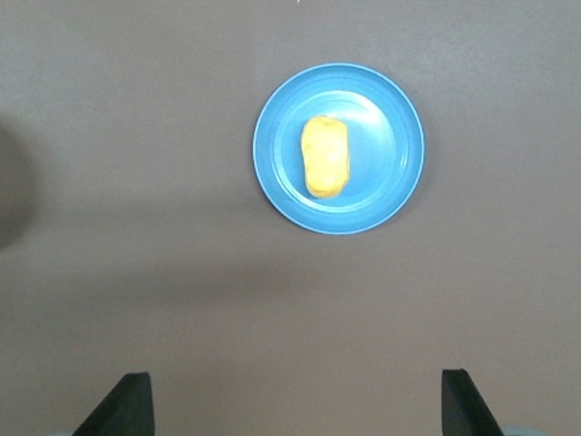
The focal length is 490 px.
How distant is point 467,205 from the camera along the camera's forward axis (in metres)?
0.582

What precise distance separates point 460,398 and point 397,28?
20.04 inches

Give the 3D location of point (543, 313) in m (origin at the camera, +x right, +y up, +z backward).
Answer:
(0.318, -0.120, -0.598)

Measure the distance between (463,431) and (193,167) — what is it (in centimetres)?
52.1

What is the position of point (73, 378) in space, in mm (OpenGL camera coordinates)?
(-281, -208, -668)

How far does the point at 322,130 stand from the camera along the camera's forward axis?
537 mm

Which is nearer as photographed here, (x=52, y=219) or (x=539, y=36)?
(x=539, y=36)

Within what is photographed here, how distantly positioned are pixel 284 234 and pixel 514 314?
306 millimetres

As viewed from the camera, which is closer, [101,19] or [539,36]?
[539,36]

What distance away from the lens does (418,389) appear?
63.0 cm

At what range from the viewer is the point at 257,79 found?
1.898ft

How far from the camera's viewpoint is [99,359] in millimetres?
660

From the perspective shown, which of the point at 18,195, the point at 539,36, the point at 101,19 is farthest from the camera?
the point at 18,195

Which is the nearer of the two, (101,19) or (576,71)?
(576,71)

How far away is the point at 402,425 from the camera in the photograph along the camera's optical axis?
25.25 inches

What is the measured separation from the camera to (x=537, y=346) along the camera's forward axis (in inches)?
23.86

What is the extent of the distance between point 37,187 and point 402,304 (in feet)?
1.554

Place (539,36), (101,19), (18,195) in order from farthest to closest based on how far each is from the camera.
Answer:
(18,195) > (101,19) > (539,36)

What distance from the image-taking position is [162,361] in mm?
653

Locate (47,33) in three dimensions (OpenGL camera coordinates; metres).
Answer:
(-0.285, 0.217, -0.591)

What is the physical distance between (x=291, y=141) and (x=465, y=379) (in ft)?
1.536

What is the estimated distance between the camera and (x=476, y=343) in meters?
0.612

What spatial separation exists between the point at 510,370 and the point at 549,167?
263 millimetres
